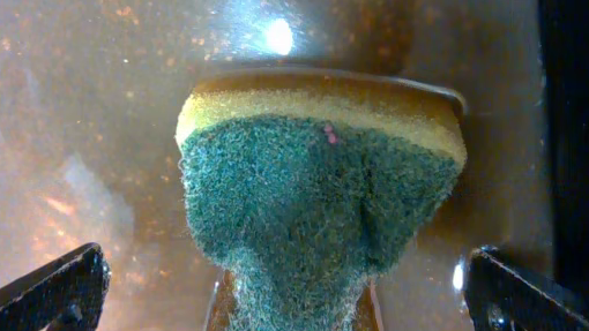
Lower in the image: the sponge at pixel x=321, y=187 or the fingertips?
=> the fingertips
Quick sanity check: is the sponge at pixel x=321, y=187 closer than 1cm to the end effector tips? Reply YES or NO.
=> NO
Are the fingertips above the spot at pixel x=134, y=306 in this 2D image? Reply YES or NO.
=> YES
